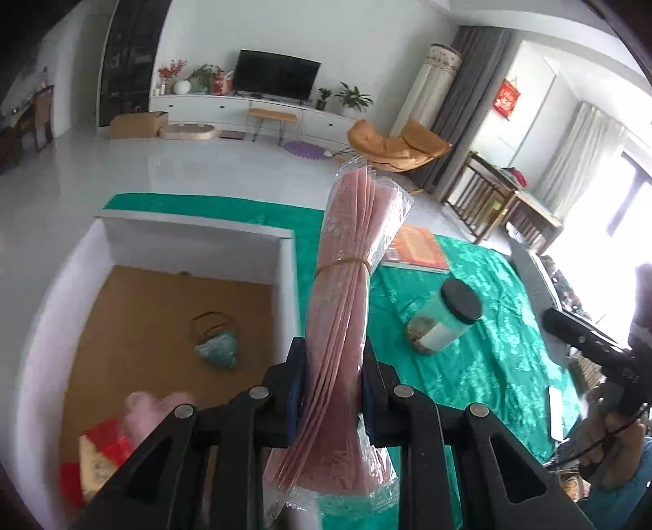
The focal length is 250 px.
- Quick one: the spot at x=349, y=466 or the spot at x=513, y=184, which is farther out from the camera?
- Comparing how far the spot at x=513, y=184 and the spot at x=349, y=466 are from the camera, the farther is the spot at x=513, y=184.
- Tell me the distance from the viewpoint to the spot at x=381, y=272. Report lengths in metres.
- The z-distance from the camera to the spot at x=381, y=272 is 0.52m.
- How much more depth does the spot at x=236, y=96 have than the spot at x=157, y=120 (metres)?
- Seen from the camera, the spot at x=236, y=96 lies further off than the spot at x=157, y=120 by about 0.34m.
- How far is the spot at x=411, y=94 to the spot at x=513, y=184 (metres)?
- Measured in 3D, the distance from the spot at x=411, y=94 to the spot at x=513, y=184 is 1.55m.
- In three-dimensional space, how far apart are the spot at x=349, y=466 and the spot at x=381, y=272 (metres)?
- The vector from the spot at x=349, y=466 to the spot at x=381, y=272 has a length of 0.47m.
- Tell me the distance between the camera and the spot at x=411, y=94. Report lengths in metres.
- From the viewpoint of this photo, the spot at x=411, y=94 is 2.22m away.
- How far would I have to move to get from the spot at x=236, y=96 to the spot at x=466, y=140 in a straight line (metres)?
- The Euclidean distance from the spot at x=236, y=96 to the spot at x=466, y=140 measures 2.51m.
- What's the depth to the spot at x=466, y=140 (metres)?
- In this image, the depth of the spot at x=466, y=140 is roughly 2.10m.
